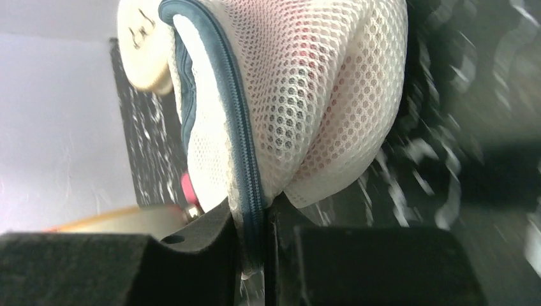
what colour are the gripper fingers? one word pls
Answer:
Black
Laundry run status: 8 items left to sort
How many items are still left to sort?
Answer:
There are 8 items left to sort.
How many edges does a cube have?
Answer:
A cube has 12 edges.
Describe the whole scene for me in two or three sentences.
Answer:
A black gripper at the bottom of the frame is pinching a white mesh fabric item with a blue-grey trimmed edge. Behind it is a dark surface with a blurry light pattern, and a pale, plain area fills the left side. A cream rounded object is partly visible near the top left.
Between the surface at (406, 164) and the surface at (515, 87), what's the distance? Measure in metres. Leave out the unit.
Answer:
0.068
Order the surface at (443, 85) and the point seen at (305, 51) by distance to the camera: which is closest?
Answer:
point seen at (305, 51)
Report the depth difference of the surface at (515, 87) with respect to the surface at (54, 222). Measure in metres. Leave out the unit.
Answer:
-0.494
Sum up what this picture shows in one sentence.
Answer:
A close-up wrist view of a gripper holding a piece of white mesh fabric above a dark patterned surface.
